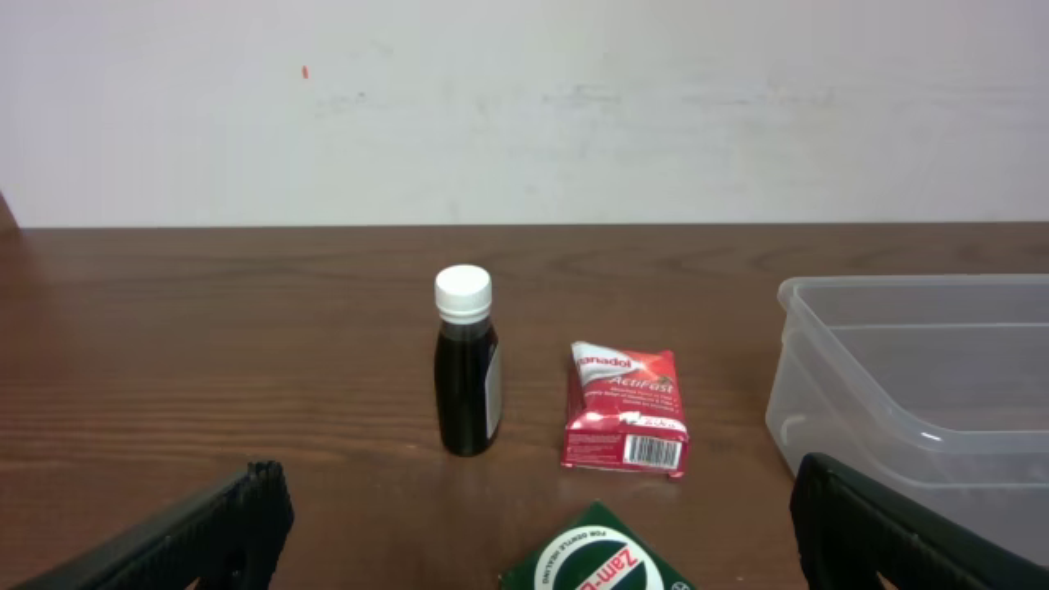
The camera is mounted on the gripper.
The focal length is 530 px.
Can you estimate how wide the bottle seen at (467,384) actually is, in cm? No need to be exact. 4
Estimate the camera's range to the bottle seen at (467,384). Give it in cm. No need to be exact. 29
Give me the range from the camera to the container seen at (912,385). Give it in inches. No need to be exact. 13
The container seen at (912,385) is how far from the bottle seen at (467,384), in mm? 277
